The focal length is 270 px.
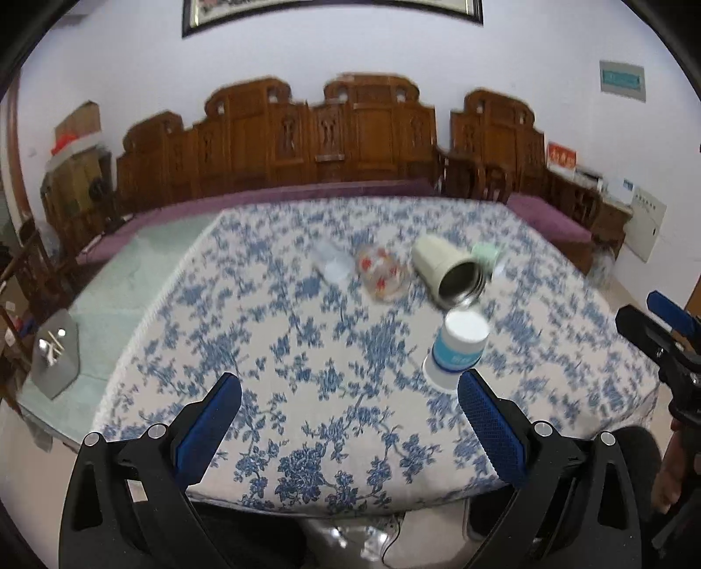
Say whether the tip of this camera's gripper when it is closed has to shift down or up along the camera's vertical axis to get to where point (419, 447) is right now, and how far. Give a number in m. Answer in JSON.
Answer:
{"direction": "down", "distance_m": 0.123}

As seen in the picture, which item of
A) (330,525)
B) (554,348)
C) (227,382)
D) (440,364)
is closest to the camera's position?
(227,382)

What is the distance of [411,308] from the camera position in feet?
1.362

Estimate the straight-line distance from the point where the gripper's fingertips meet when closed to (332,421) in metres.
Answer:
0.177

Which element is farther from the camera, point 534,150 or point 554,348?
point 534,150

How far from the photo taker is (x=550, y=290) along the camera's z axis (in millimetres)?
446

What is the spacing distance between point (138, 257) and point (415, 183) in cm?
130.9

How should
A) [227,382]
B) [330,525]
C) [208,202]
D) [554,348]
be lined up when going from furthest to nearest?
[208,202] > [554,348] > [330,525] > [227,382]

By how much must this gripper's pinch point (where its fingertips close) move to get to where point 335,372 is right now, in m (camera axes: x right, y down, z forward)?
(-0.018, 0.058, 0.196)

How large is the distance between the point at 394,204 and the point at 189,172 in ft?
4.256

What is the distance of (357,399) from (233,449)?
0.507 feet

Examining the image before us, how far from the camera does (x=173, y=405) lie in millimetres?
275

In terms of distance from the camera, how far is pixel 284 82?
1.089 meters

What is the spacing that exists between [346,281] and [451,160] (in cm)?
97.7

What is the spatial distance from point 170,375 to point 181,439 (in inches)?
12.85

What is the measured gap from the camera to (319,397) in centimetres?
29.8

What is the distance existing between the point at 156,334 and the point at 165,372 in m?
0.097

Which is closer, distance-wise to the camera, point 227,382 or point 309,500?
point 227,382

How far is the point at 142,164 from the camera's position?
1206mm

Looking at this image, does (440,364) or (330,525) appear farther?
(440,364)

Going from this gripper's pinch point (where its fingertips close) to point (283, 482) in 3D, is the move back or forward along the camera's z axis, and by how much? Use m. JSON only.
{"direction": "forward", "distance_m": 0.086}

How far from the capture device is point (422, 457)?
236 millimetres

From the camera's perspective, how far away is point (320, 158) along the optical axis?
1311 millimetres

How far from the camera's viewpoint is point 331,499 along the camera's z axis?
0.205m

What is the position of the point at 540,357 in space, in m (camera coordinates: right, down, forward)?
(0.284, 0.090, 0.323)

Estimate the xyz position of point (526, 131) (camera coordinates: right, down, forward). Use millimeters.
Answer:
(1123, -1056, 1193)

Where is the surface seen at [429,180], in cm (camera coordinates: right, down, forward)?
(44.3, -65.5, 135.7)
